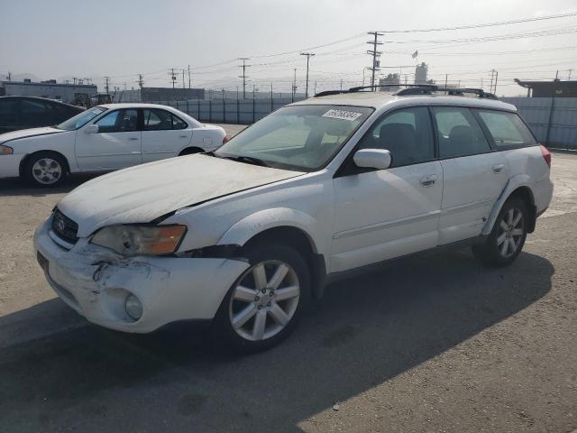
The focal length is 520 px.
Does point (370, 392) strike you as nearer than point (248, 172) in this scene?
Yes

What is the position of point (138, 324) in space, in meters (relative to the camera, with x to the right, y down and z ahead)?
(-0.85, 0.61, 2.93)

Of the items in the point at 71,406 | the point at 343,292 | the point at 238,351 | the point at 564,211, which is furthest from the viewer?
the point at 564,211

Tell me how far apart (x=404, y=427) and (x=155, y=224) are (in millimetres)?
1765

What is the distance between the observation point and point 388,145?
408 cm

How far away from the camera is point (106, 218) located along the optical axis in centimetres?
316

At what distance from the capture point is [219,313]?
3.13 metres

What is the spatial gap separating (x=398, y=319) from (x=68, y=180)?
7610 mm

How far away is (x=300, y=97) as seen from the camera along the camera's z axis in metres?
47.2

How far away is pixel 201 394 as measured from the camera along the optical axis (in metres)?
2.95

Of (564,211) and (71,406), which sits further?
(564,211)

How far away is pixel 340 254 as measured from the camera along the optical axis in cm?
375

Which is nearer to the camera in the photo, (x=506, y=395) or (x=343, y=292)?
(x=506, y=395)

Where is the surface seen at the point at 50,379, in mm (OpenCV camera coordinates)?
(-1399, 959, 3049)

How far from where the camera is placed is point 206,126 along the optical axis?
10203mm

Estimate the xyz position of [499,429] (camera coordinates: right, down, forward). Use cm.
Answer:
(111, 112, 273)

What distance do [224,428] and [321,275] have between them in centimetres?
132

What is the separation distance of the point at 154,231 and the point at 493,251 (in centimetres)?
350

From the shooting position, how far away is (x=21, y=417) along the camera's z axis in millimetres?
2697

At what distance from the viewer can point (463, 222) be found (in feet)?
15.2

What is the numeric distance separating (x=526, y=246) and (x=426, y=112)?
259cm

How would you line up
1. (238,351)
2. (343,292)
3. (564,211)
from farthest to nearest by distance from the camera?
(564,211) → (343,292) → (238,351)

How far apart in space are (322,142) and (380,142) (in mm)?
460
